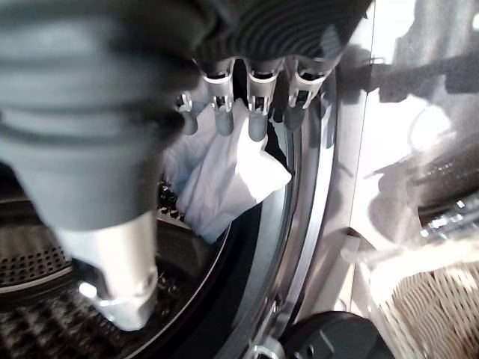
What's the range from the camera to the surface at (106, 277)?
7.3 cm
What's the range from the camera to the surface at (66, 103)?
4.8 cm
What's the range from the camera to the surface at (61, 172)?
5.5 cm
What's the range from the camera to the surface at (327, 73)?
10.5 cm
